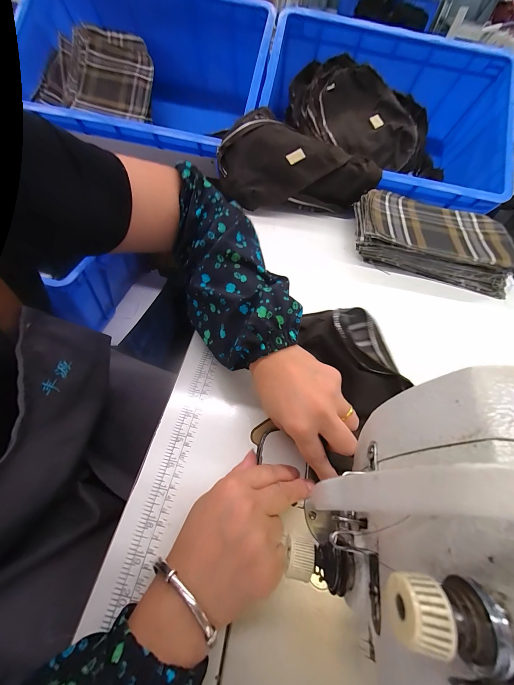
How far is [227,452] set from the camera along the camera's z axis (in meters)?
0.275

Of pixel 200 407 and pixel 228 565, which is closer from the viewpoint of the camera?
pixel 228 565

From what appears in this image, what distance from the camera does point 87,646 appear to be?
179mm

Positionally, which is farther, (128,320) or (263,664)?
(128,320)

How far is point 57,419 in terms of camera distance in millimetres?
283

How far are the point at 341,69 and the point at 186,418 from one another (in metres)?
0.760

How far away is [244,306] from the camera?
0.852ft

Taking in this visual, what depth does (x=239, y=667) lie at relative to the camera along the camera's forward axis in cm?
19.6

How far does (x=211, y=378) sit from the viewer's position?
0.318 metres

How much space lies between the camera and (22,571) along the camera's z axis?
0.310 m

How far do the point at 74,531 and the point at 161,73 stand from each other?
37.92 inches

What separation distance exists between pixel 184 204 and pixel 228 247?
2.68 inches

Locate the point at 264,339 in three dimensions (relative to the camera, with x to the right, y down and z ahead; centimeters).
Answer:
(0.8, -0.3, 25.5)

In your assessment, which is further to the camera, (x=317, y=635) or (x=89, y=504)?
(x=89, y=504)

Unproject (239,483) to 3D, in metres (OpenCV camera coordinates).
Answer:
(-0.014, 0.112, 0.206)

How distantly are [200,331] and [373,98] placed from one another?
2.094 ft

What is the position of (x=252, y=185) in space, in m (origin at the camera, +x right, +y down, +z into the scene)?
(-0.009, -0.291, 0.480)

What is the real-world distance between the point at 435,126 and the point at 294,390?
0.878m

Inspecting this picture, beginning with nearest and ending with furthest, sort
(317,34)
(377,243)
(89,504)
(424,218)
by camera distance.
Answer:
1. (89,504)
2. (377,243)
3. (424,218)
4. (317,34)

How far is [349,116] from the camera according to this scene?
22.12 inches

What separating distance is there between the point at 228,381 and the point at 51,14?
0.884 meters

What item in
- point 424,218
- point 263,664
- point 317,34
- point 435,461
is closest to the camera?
point 435,461

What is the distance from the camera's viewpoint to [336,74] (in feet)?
1.817
